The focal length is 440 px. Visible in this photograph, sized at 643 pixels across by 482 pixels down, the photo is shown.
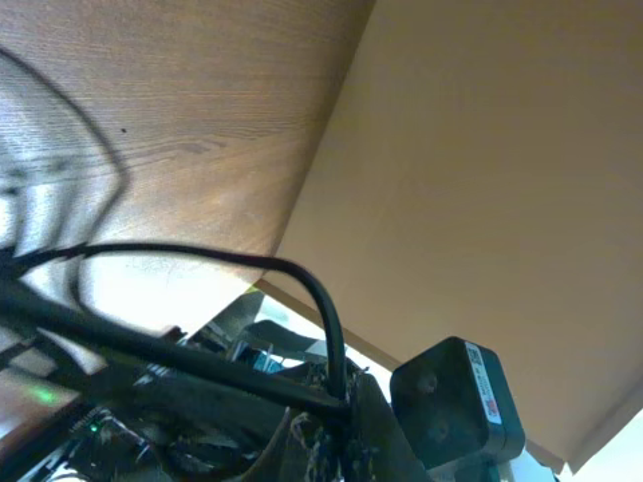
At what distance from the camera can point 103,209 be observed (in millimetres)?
406

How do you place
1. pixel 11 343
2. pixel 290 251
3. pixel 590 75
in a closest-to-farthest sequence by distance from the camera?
pixel 11 343, pixel 590 75, pixel 290 251

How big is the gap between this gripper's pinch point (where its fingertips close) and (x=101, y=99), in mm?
331

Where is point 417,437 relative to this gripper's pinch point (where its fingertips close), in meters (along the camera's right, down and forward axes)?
(0.032, 0.041, 0.069)

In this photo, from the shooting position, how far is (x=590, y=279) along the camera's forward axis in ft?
2.496

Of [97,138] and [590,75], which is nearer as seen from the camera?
[97,138]

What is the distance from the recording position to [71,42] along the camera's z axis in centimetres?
29.4

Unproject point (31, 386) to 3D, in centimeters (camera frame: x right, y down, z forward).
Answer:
(-28.5, 14.3, 44.2)

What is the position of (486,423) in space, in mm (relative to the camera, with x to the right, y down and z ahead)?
(56, 62, 144)

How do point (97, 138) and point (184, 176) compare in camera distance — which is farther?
point (184, 176)

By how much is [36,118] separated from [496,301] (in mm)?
789

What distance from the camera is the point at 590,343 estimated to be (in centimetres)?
79.7

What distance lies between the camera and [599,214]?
2.373ft

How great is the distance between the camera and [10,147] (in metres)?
0.294

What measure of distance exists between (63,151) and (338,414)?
0.336 m

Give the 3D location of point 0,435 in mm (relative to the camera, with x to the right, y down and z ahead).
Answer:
(-311, 190, 439)

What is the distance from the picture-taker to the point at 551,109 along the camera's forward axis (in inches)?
27.70

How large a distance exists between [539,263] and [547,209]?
0.104 metres

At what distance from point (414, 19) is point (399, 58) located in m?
0.067

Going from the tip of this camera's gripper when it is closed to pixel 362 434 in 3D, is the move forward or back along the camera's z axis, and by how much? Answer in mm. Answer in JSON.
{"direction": "back", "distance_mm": 28}

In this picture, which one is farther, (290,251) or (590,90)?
(290,251)

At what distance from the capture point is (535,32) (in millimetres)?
683

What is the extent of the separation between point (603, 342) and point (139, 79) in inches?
34.11

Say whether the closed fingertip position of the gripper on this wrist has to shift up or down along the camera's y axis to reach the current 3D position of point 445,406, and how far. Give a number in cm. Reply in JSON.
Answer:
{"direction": "down", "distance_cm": 2.8}

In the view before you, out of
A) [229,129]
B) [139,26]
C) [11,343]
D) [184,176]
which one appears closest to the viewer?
[139,26]

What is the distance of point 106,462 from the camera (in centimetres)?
51.6

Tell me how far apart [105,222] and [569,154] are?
2.308 ft
